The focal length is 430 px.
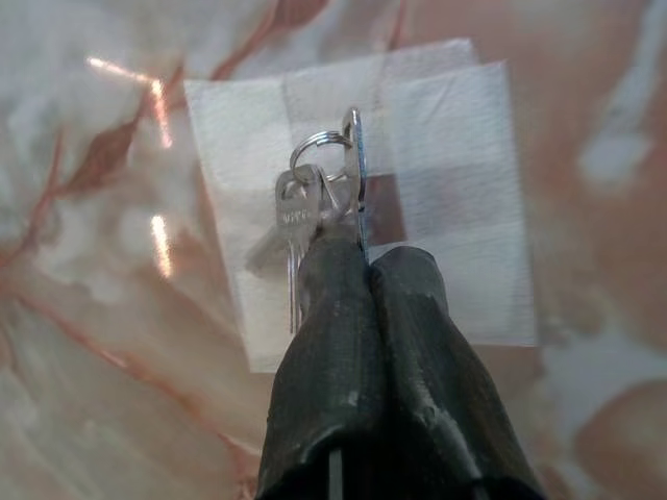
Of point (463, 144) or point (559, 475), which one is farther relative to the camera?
point (559, 475)

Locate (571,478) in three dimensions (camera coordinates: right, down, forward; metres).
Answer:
(0.078, 0.076, 0.142)

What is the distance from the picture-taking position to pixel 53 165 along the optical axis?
0.16 meters

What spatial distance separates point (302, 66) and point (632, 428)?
15.0 centimetres

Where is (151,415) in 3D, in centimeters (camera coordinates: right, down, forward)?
(-8.2, 7.1, 18.4)

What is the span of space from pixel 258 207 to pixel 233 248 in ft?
0.06

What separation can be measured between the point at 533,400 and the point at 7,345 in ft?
0.74

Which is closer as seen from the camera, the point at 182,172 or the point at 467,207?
the point at 467,207

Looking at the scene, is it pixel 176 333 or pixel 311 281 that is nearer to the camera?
pixel 311 281

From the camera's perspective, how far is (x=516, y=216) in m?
0.12

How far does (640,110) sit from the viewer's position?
0.352 ft

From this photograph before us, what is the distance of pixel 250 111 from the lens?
132 millimetres

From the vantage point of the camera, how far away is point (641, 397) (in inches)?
5.06

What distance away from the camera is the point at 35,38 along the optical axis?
14.5 centimetres

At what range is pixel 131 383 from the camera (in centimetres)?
18.1

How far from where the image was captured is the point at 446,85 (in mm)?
116

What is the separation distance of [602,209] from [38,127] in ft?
0.63
